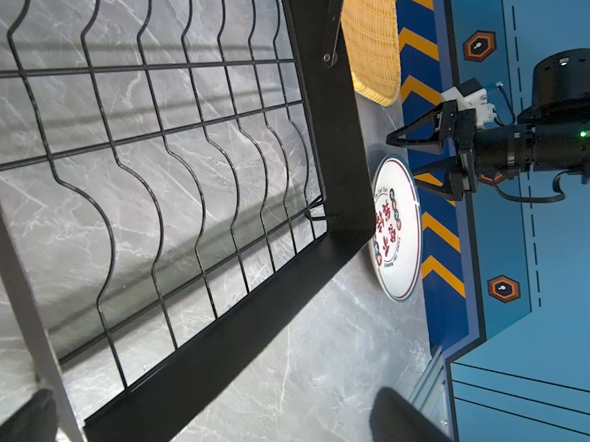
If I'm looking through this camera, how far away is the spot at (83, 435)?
The spot at (83, 435) sits 9.8 centimeters from the camera.
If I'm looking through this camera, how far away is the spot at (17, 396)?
The spot at (17, 396) sits 13.4 centimeters from the camera.
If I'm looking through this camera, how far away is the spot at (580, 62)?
The spot at (580, 62) sits 46.7 centimeters from the camera.
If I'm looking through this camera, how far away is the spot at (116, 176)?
The spot at (116, 176) sits 18.0 centimeters from the camera.
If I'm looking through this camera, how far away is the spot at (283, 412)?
The spot at (283, 412) sits 31.3 centimeters from the camera.
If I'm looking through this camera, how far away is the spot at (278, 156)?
The spot at (278, 156) sits 32.1 centimeters from the camera.
